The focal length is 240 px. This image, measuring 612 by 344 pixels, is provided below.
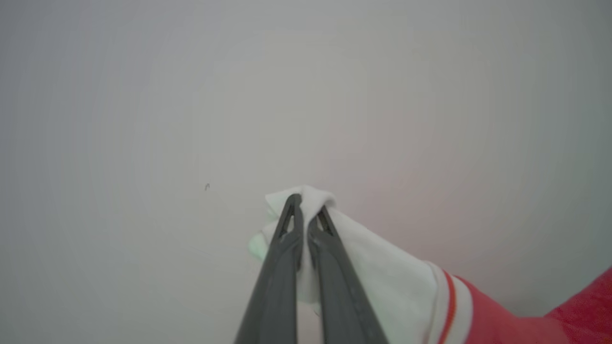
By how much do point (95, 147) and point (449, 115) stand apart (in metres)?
0.410

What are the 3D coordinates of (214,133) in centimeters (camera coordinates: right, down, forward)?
(-9.8, -3.4, 25.6)

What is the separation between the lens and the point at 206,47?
10.74 inches

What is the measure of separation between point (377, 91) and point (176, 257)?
0.310 metres

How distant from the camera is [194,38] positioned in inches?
10.74

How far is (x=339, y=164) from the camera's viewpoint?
0.256 metres

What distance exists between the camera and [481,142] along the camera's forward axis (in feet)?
0.870

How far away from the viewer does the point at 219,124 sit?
255mm

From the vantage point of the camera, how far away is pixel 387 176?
0.259m

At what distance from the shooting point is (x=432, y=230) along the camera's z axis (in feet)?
0.900

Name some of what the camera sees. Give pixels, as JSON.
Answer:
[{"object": "garment", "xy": [382, 272]}]

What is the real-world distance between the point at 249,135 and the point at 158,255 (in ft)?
0.634

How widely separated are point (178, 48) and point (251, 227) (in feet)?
0.747

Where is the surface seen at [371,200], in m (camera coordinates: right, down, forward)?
(0.076, 0.041, 0.264)

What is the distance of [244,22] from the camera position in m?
0.276
